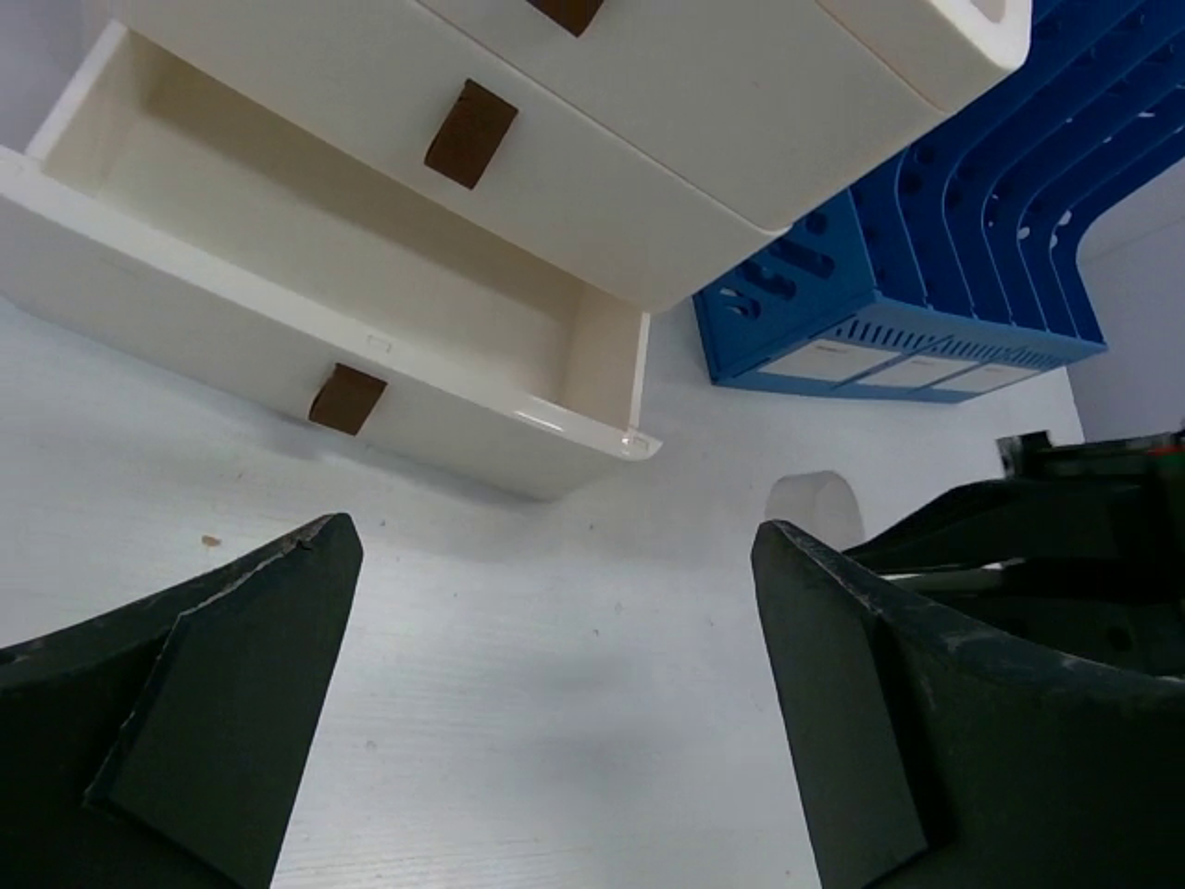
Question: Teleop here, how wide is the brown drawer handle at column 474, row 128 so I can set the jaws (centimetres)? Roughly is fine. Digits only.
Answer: 2

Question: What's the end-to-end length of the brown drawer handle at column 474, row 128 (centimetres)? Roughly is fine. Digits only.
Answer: 3

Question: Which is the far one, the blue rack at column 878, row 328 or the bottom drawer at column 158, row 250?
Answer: blue rack

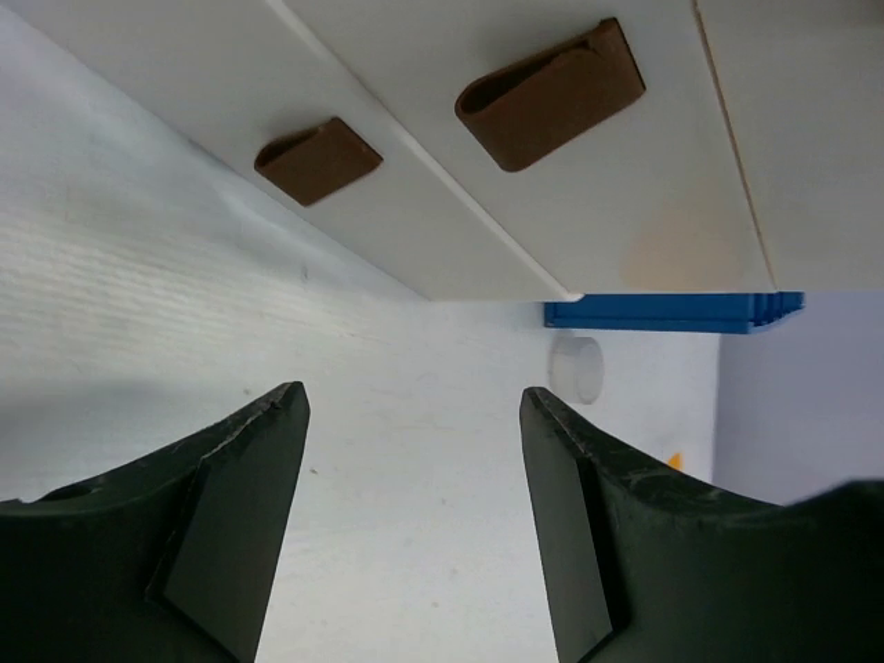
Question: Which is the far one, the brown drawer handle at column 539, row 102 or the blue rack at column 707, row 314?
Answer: blue rack

